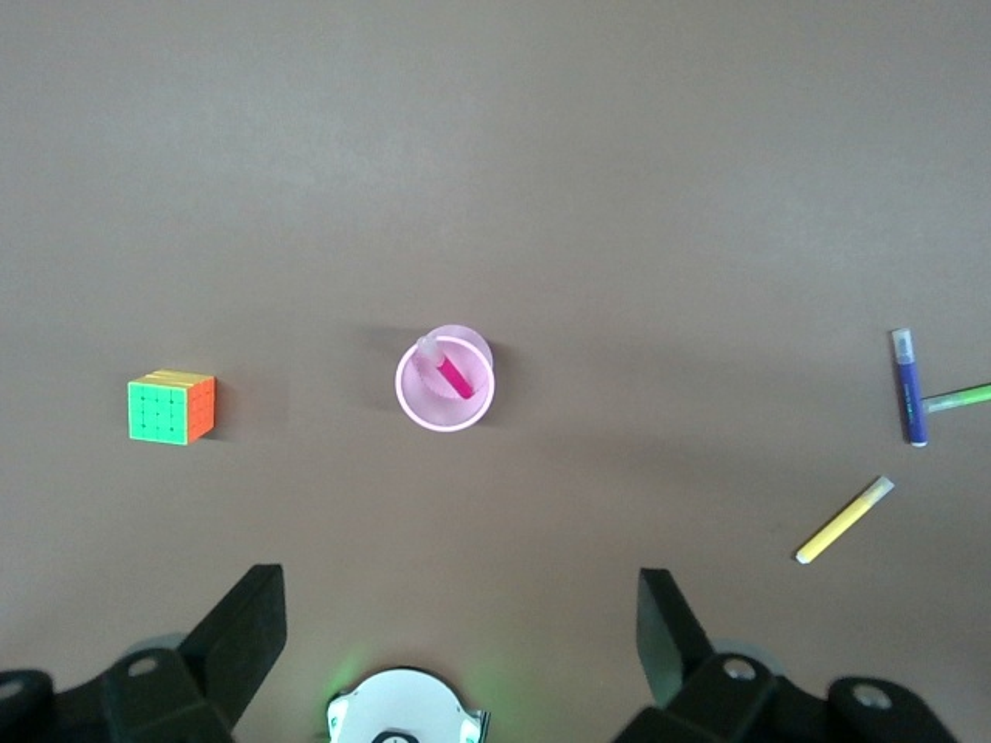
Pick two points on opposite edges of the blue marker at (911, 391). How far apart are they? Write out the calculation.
Real size ≈ 13.0 cm
Edges: (901, 328), (920, 446)
Size in the image = √((920 − 901)² + (446 − 328)²) = 120 px
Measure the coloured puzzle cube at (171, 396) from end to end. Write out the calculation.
Real size ≈ 7.9 cm
Edges: (171, 370), (171, 443)
Size in the image = 443 − 370 = 73 px
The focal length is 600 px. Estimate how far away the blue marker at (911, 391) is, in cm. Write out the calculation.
Distance = focal length × real size ÷ size in the image = 600 × 13.0 ÷ 120 = 65.0 cm
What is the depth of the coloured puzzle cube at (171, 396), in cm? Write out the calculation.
Distance = focal length × real size ÷ size in the image = 600 × 7.9 ÷ 73 = 64.9 cm
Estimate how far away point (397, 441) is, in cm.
66.1
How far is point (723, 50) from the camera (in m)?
0.567
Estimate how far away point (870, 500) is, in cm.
65.7
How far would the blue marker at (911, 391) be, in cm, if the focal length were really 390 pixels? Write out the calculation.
Distance = focal length × real size ÷ size in the image = 390 × 13.0 ÷ 120 = 42.2 cm
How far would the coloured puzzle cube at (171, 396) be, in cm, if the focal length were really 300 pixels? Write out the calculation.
Distance = focal length × real size ÷ size in the image = 300 × 7.9 ÷ 73 = 32.5 cm
